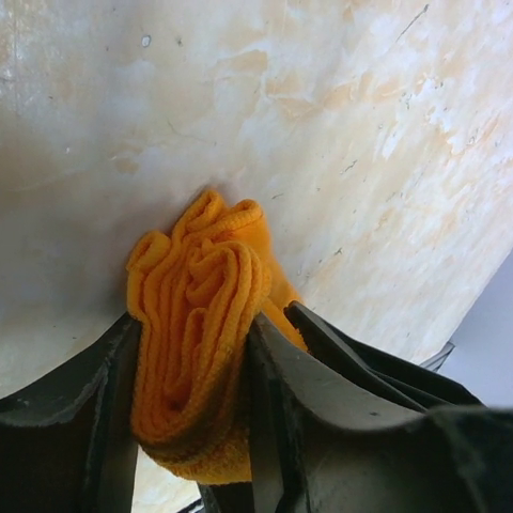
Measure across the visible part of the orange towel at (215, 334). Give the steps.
Physical span ≈ 8.4 cm
Edges: (211, 190), (221, 483)
Span in pixels = sqrt((221 - 211)^2 + (483 - 190)^2) = 293 px
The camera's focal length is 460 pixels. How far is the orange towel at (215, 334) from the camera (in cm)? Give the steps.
Depth = focal length * physical span / span in pixels = 460 * 8.4 / 293 = 13.2 cm
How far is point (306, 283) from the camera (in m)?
0.229
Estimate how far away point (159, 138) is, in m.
0.118
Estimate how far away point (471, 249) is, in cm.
45.7
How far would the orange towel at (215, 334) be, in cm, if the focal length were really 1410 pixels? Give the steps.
Depth = focal length * physical span / span in pixels = 1410 * 8.4 / 293 = 40.4 cm
